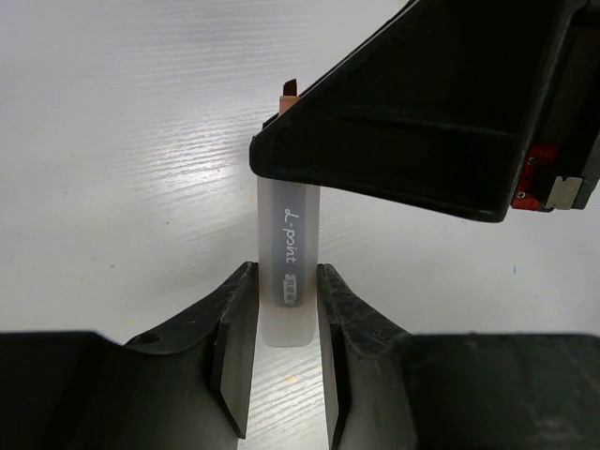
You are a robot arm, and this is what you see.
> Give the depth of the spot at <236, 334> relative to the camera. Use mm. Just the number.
95
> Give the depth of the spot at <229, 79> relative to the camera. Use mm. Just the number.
240
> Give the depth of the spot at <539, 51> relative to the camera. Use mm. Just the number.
88
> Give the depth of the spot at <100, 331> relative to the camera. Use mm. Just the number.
193
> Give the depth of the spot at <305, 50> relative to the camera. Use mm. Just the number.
264
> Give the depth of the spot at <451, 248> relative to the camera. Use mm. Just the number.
287
